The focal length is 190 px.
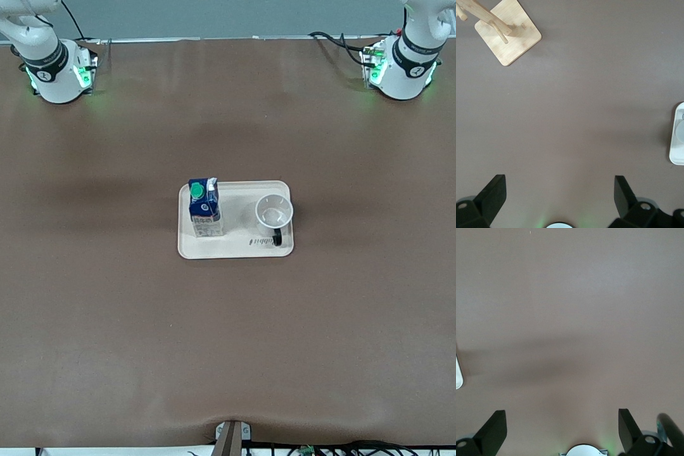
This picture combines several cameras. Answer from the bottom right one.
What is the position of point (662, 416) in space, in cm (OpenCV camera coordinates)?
(6.3, 5.1, 12.6)

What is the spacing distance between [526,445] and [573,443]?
0.599 ft

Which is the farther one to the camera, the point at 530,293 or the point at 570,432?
the point at 570,432

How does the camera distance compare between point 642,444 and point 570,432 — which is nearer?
point 642,444

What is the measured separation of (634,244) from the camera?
56.4 cm

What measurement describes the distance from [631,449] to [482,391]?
0.703 meters

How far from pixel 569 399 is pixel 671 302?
472 mm

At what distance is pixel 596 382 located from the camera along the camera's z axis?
66.0cm

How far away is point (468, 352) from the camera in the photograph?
2.186 ft

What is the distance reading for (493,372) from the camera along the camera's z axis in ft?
2.217

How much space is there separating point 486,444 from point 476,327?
602 millimetres

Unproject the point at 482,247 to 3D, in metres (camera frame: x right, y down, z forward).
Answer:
(-0.270, -0.292, 0.594)

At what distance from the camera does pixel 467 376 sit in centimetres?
68.5

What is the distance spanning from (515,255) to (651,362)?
559 mm

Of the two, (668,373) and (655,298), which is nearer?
(655,298)

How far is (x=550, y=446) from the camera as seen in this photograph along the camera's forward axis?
2.378ft

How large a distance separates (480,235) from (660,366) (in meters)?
0.712

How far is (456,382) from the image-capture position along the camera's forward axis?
0.683 meters

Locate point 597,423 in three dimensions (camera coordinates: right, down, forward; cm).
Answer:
(10.0, 30.1, 69.3)

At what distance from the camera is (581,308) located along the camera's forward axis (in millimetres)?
612

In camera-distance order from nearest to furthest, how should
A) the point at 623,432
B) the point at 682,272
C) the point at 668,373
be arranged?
1. the point at 623,432
2. the point at 682,272
3. the point at 668,373

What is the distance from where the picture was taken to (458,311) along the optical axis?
2.098 feet

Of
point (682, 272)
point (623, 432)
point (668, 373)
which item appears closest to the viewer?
point (623, 432)
